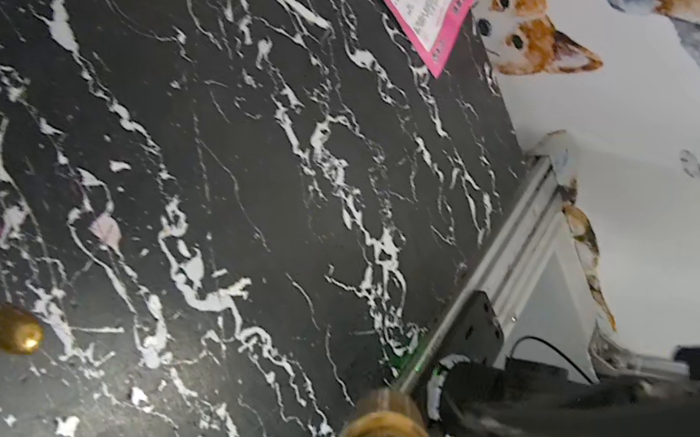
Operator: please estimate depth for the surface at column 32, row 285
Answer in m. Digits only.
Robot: 0.34
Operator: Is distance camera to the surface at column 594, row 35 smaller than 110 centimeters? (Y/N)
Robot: Y
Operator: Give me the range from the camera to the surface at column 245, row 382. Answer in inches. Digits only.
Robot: 17
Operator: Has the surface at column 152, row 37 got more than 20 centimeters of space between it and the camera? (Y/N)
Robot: Y
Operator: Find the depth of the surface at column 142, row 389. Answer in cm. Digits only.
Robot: 38
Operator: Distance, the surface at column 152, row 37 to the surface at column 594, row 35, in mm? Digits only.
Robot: 443
